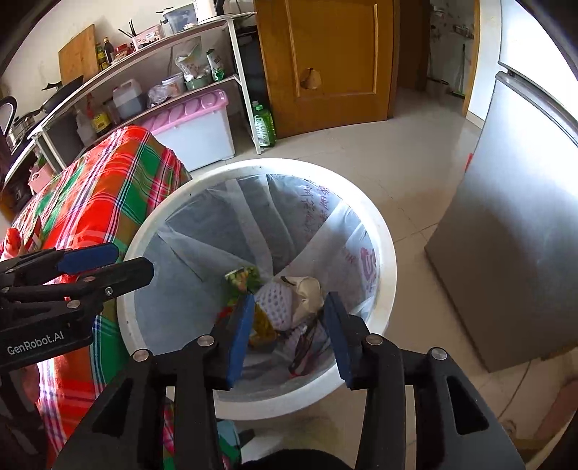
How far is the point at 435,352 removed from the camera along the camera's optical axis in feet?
0.209

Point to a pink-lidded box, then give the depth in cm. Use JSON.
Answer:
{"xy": [195, 119], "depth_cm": 81.4}

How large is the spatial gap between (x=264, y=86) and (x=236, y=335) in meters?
1.162

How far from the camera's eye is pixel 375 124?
1173 millimetres

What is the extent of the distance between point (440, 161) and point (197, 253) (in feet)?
4.129

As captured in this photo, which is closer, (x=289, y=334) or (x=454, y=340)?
(x=289, y=334)

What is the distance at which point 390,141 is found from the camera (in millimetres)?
1057

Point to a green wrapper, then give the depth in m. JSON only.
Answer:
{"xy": [242, 279], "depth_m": 0.300}

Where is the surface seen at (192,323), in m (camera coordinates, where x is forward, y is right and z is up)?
(0.225, -0.108, -0.091)

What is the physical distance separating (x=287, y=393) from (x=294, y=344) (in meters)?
0.169

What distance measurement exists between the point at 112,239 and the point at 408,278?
708 mm

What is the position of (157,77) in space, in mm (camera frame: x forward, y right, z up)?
(836, -738, 942)

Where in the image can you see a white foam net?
(276, 307)

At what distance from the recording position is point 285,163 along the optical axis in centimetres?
22.5

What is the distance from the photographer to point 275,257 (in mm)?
338

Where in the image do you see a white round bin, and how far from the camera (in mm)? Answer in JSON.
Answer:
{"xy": [382, 231], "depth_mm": 158}

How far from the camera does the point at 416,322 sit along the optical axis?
527 millimetres

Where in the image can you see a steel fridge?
[523,235]

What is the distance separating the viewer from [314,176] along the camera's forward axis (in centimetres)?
21.4

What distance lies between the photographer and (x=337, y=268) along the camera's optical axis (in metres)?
0.236

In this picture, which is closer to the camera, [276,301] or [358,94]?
[276,301]

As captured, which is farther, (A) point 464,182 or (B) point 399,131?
(B) point 399,131
